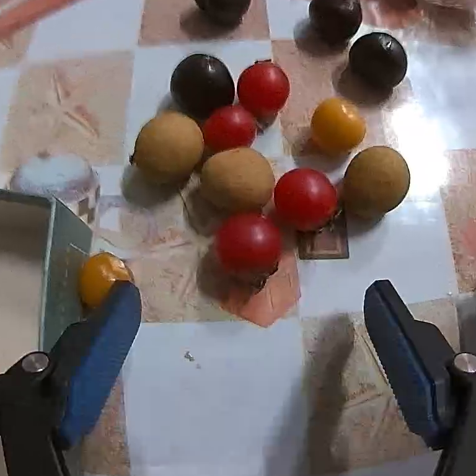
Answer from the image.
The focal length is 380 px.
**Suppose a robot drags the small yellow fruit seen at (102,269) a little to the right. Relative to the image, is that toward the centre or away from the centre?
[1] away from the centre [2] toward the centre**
[2] toward the centre

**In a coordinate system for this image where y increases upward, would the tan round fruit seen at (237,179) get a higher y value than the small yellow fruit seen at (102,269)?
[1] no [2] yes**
[2] yes

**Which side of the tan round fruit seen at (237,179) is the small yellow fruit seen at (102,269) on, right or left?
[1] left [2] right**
[1] left

